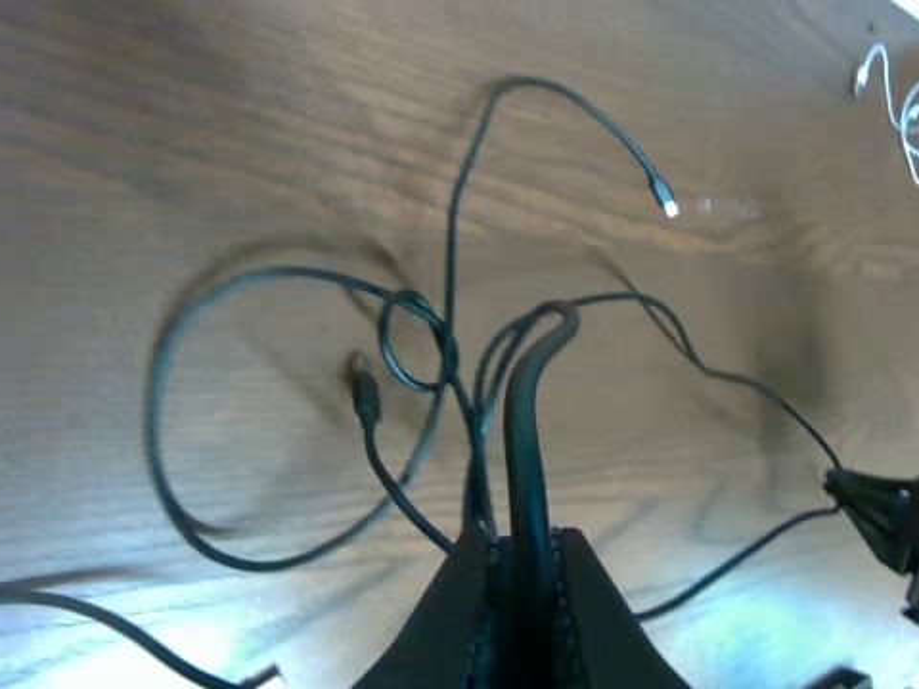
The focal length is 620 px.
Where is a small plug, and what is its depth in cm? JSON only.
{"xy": [357, 372], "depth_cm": 31.9}
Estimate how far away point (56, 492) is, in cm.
24.2
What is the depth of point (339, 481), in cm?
31.0
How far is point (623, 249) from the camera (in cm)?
44.3
